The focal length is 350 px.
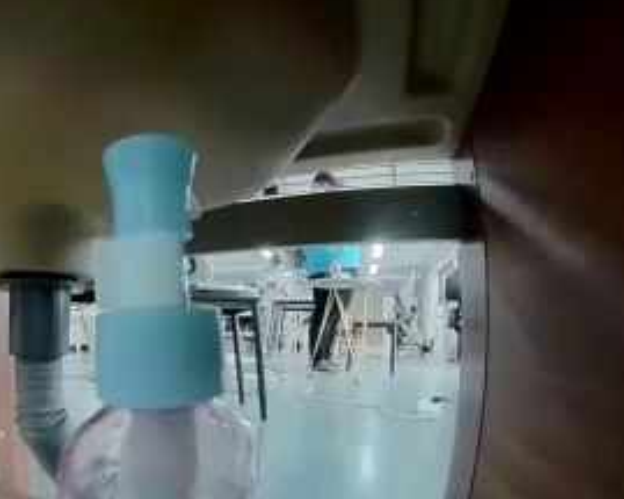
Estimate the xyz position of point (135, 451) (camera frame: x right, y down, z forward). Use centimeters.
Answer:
(-3.0, 3.6, 5.0)

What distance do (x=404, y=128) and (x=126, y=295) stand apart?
0.305 metres

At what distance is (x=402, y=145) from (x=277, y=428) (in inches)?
37.12

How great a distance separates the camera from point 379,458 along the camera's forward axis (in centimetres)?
81.6

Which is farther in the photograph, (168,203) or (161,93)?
(161,93)

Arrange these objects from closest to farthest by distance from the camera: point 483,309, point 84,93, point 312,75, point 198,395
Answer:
point 198,395 → point 84,93 → point 312,75 → point 483,309

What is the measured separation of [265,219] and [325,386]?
175.8 cm

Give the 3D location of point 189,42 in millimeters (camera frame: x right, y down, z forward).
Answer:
(-37, -75, 117)

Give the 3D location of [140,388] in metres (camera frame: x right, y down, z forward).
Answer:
(-0.030, 0.024, 0.053)

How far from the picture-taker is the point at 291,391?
167.1cm

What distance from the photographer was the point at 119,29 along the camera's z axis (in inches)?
4.01

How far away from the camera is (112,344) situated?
2.19 inches

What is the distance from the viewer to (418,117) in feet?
0.980

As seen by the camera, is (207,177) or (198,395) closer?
(198,395)

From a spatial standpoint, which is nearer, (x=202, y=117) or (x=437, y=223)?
(x=202, y=117)

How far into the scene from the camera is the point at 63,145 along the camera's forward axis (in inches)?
5.05

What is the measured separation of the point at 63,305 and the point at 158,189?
0.547 ft

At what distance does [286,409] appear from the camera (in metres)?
1.269

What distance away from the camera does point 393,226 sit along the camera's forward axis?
32.8 cm

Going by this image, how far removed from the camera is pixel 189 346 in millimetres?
60

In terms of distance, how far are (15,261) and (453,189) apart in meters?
0.341

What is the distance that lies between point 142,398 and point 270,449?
2.935 ft

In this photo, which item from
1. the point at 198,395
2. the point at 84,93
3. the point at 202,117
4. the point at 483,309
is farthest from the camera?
the point at 483,309
